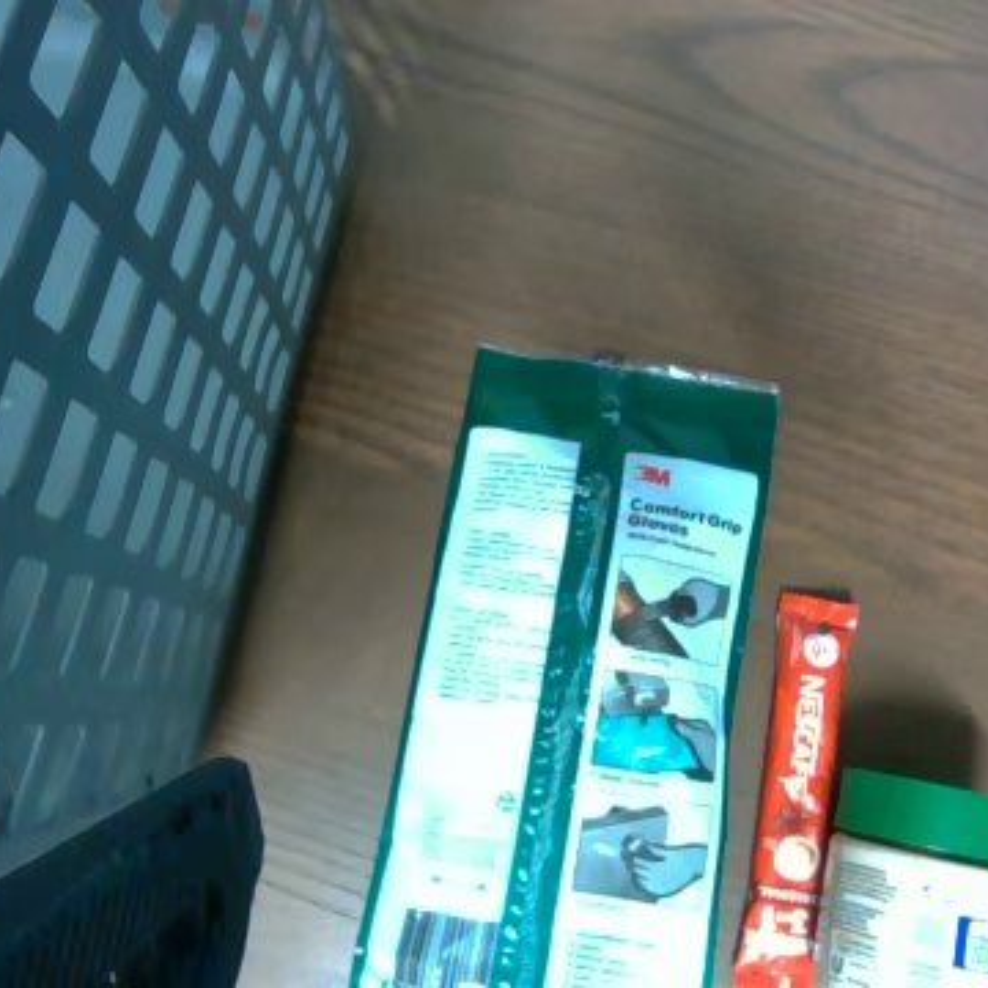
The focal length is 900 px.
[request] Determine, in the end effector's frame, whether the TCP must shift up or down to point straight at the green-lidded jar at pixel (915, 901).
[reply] Down.
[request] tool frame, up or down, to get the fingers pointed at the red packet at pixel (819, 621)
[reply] Down.
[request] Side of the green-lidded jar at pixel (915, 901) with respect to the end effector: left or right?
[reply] Right.
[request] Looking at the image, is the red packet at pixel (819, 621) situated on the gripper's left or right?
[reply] Right.
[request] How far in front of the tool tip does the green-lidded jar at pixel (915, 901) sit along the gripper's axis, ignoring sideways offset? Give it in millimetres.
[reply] 138mm.
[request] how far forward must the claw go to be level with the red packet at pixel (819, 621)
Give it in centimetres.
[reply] 25cm.
